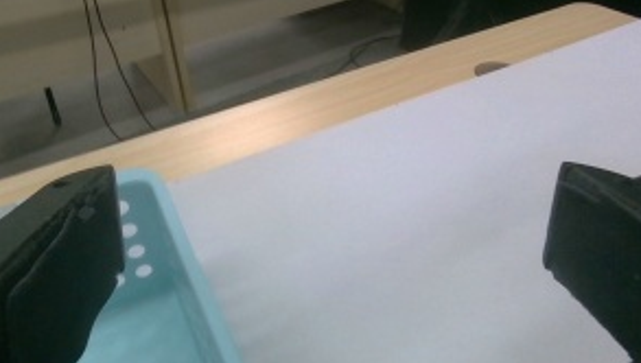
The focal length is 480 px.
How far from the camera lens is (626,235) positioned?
0.073 meters

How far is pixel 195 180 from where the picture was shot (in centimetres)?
34.9

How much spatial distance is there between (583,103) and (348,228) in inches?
10.15

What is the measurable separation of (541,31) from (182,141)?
44.5 cm

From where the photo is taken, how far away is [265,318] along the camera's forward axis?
0.267 metres

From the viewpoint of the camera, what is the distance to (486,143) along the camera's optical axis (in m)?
0.384

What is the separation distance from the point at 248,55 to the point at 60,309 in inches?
73.53

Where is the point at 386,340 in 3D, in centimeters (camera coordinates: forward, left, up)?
(25.8, -3.4, -8.3)

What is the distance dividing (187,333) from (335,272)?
0.302 ft

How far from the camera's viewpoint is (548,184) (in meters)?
0.349

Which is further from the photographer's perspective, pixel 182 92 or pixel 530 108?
pixel 182 92

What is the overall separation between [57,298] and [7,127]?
5.697 feet

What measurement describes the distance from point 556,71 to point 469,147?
0.543 ft

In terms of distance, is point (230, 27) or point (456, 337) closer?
point (456, 337)

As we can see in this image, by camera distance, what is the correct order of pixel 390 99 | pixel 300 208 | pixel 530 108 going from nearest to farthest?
pixel 300 208
pixel 530 108
pixel 390 99

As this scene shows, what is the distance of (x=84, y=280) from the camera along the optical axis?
7.9 cm

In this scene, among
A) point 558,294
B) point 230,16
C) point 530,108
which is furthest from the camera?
point 230,16

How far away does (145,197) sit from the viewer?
23.1cm

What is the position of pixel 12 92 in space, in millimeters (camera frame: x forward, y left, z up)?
(1190, 820, 235)

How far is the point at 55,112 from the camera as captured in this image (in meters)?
1.513

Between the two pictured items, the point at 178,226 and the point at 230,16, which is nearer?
the point at 178,226

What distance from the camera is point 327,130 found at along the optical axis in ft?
1.295

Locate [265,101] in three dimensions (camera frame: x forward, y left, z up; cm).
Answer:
(46.6, 5.5, 8.0)
